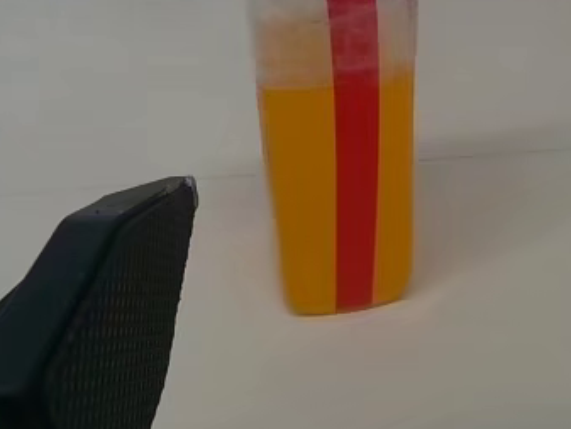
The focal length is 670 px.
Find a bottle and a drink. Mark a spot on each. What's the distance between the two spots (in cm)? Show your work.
Bottle: at (326, 36), depth ≈ 16.4 cm
Drink: at (334, 190), depth ≈ 18.6 cm
Offset in the image plane ≈ 3.9 cm
Depth offset = 18.6 - 16.4 = 2.2 cm
Distance = √(offset in the image plane² + depth offset²) = √(3.9² + 2.2²) = 4.5 cm
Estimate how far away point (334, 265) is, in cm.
20.0
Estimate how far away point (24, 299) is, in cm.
6.5
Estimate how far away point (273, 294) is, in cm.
22.2
